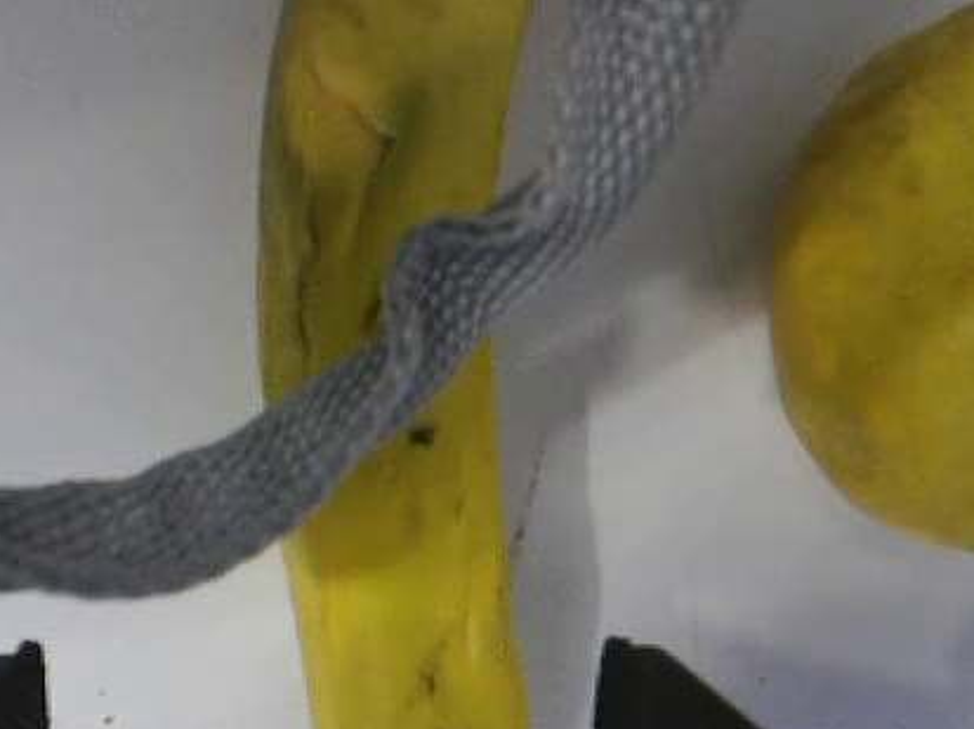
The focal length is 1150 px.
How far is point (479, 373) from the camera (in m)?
0.159
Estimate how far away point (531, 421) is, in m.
0.199
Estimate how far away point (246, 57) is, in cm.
19.0
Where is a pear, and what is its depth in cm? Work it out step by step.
Pixel: (946, 293)
Opposite edges: (924, 29), (924, 539)
Size in the image = 539 - 29 = 510 px
Actual size ≈ 6.7 cm
Depth = focal length × actual size / size in the image = 1150 × 6.7 / 510 = 15.1 cm
